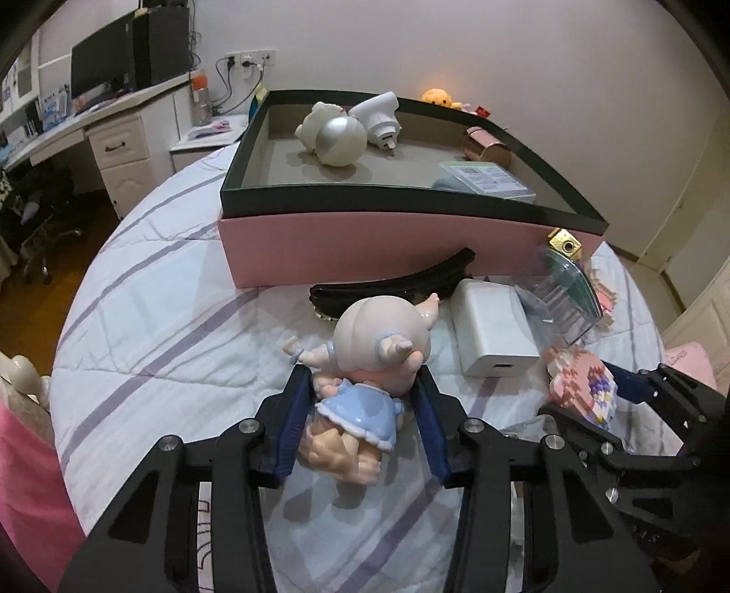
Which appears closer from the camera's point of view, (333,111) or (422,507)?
(422,507)

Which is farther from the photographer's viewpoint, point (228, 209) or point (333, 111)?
point (333, 111)

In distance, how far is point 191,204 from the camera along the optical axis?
7.17 inches

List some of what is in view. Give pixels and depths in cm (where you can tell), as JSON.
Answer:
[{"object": "desk", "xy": [91, 123]}, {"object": "copper cylinder", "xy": [486, 148], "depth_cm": 25.5}, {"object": "white plug", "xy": [379, 119], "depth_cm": 24.6}, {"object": "pig doll", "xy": [365, 379], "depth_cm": 10.2}, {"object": "white round toy", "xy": [336, 137], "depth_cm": 20.7}, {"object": "white charger", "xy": [491, 331], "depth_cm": 12.6}]

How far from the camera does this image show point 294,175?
216mm

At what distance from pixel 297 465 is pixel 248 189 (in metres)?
0.11

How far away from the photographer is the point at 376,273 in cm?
15.4

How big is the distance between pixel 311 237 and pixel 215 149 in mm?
1081

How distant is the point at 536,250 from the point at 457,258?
70 mm

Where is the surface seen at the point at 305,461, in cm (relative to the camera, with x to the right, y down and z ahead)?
(-2.0, 6.1, 9.3)

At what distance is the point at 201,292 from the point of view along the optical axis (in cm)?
13.6

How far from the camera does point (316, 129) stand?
21.8cm

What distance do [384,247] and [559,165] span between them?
188.3 cm

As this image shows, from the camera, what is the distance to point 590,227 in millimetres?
157

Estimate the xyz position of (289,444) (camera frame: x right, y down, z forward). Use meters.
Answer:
(-0.021, 0.044, 0.076)

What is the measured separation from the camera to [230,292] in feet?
0.46

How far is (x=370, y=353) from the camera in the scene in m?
0.10

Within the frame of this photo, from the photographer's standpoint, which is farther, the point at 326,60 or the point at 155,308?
the point at 326,60
